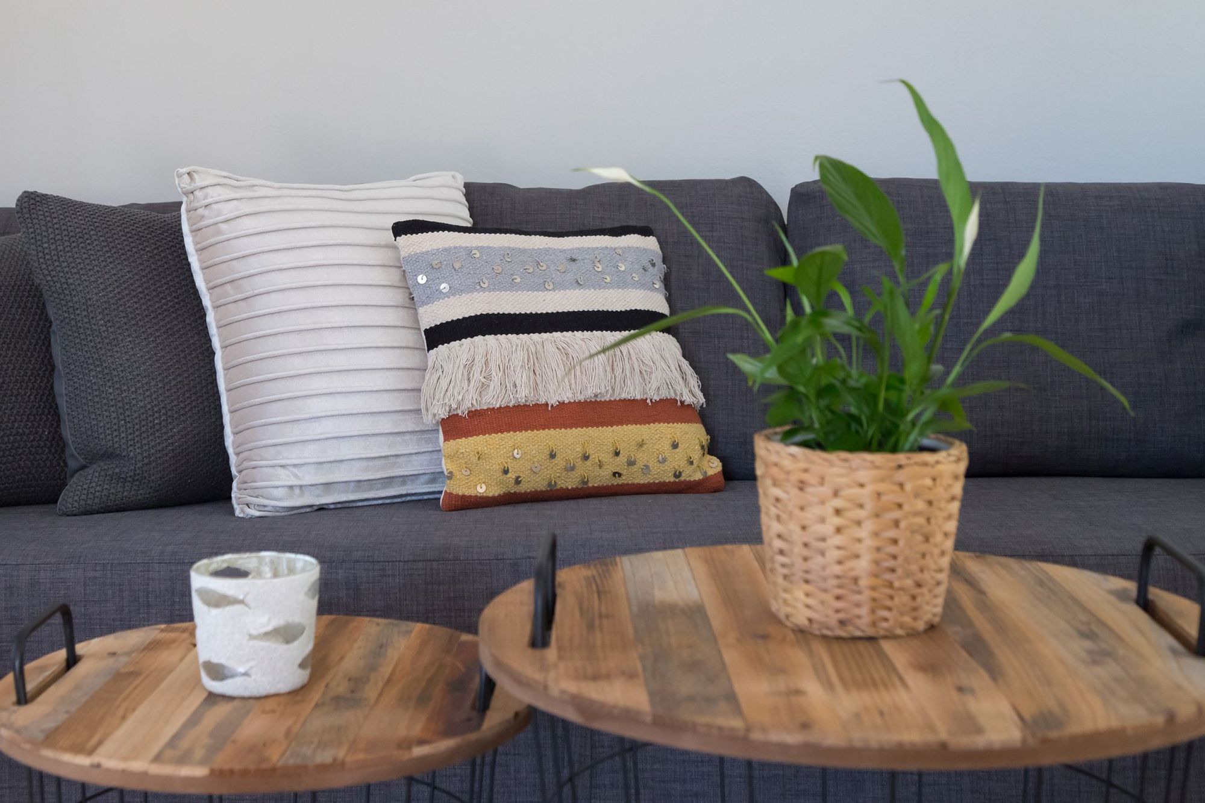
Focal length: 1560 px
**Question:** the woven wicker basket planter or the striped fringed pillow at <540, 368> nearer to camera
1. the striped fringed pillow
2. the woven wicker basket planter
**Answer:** 2

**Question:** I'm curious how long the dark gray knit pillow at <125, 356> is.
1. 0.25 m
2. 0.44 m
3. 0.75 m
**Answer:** 2

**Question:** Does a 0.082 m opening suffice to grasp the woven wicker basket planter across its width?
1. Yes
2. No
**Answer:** 2

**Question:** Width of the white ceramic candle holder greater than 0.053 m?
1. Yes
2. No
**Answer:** 1

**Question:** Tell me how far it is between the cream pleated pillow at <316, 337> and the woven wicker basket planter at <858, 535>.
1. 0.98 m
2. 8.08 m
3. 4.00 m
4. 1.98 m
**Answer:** 1

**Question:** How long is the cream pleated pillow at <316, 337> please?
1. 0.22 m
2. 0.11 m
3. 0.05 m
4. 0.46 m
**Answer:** 4

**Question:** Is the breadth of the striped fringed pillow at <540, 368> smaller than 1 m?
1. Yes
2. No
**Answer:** 1

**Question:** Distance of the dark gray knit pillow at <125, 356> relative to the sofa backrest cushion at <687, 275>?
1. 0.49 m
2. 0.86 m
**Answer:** 2

